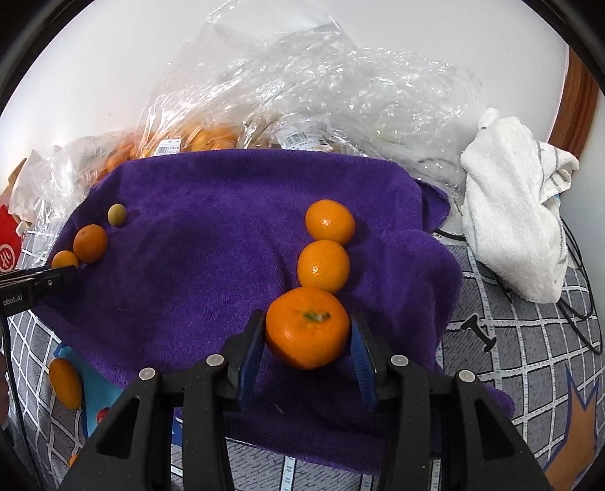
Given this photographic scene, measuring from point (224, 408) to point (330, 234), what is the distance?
11.7 cm

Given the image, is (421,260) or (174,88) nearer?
(421,260)

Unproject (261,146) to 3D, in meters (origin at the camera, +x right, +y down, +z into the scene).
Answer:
(-0.046, -0.110, 0.210)

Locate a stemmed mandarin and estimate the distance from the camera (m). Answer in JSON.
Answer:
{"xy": [307, 328], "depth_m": 0.098}

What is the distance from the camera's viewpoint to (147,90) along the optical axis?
0.251 meters

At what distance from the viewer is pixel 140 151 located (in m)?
0.258

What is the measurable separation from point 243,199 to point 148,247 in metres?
0.098

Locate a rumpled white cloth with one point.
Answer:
(518,212)

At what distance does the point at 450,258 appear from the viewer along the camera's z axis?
118 millimetres

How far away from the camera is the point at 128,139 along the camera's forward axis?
26.4 centimetres

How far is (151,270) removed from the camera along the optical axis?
0.157 m

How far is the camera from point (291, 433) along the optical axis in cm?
8.9

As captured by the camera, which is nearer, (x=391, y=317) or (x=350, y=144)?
(x=391, y=317)

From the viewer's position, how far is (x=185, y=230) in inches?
7.13

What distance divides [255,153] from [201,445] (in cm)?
21.4

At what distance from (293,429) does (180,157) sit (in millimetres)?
255

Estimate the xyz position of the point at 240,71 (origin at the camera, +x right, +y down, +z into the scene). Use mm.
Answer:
(-86, -240, 221)

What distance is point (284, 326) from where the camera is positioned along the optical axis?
100 mm

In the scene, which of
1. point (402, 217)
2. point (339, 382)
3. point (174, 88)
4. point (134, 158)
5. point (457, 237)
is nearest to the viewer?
point (339, 382)
